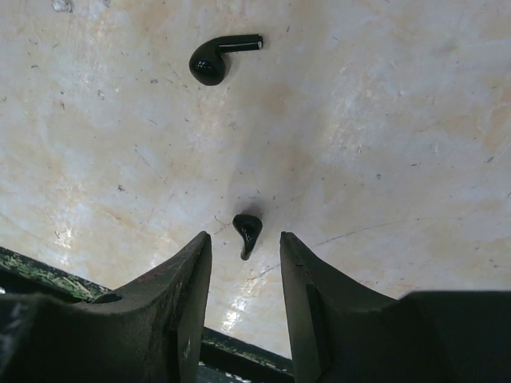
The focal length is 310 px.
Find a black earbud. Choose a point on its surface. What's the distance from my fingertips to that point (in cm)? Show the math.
Where the fingertips would meet: pixel (247, 236), depth ≈ 14.9 cm
Black earbud: pixel (206, 61), depth ≈ 13.0 cm
Ahead = object depth - fingertip depth = 13.0 - 14.9 = -1.9 cm
Right of the fingertips ≈ -1.7 cm
Down from the fingertips ≈ -7.5 cm
Total distance = √(ahead² + right² + down²) = √((-1.9)² + (-1.7)² + (-7.5)²) = 7.9 cm
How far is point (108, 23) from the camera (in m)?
0.14
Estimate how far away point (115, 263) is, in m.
0.20
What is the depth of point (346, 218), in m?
0.17
